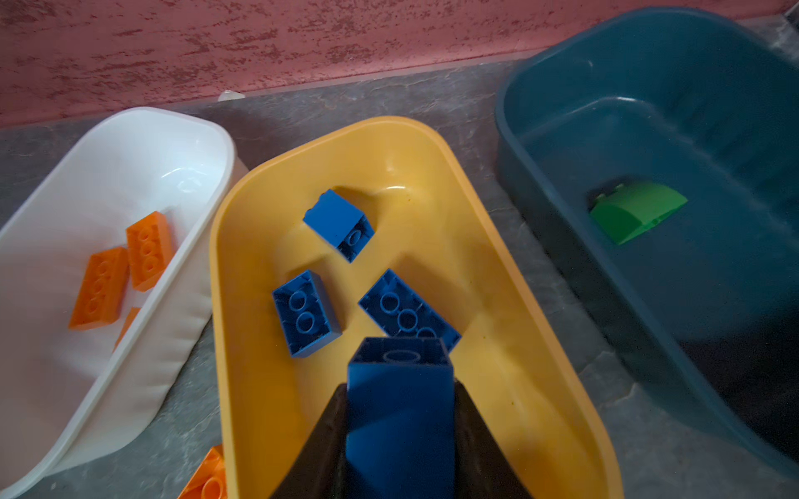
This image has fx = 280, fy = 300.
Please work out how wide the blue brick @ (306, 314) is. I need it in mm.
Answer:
36
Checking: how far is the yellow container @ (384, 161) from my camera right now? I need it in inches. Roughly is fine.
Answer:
9
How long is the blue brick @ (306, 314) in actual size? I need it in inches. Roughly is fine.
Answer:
2
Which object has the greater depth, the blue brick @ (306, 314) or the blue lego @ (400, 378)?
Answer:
blue brick
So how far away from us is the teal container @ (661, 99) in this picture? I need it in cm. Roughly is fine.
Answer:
22
